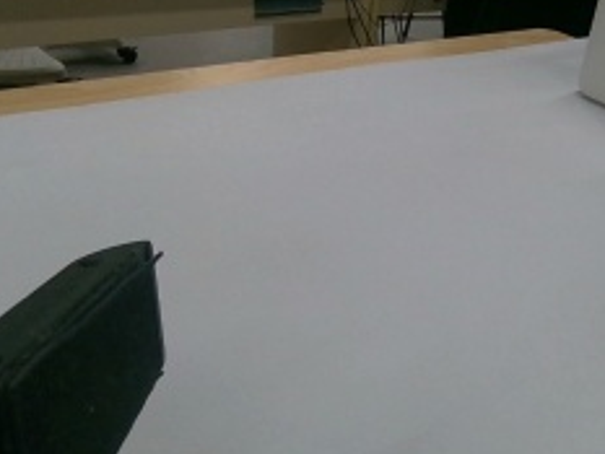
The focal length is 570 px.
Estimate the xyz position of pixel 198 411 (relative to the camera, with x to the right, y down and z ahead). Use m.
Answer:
(-0.035, 0.063, 0.197)

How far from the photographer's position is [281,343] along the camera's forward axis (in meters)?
0.224

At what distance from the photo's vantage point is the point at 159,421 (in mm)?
193

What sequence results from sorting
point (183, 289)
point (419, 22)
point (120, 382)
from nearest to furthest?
point (120, 382) < point (183, 289) < point (419, 22)

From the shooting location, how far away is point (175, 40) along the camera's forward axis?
2347 millimetres

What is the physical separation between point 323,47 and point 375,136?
1.618 meters

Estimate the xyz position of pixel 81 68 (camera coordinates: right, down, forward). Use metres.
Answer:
(-0.752, -0.545, 2.017)

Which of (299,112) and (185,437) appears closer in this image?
(185,437)

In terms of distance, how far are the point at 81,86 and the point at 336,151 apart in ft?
0.769

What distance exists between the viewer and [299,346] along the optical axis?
0.222m

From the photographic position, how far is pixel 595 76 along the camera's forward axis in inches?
17.24

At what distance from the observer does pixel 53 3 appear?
4.324 ft

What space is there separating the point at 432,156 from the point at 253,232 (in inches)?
5.48

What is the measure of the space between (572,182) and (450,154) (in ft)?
0.258

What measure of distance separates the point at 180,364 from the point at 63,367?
0.149m

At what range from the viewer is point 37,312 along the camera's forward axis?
7.3 centimetres

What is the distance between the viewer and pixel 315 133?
1.235ft

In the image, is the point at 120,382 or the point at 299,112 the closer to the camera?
the point at 120,382

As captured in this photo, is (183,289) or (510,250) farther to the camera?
(510,250)

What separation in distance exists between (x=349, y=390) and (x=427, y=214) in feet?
0.423

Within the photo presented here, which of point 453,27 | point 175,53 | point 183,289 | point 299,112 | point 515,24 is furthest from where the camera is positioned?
point 175,53

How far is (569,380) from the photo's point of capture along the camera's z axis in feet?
0.692

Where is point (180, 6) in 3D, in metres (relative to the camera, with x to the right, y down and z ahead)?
(-0.302, -0.554, 1.448)
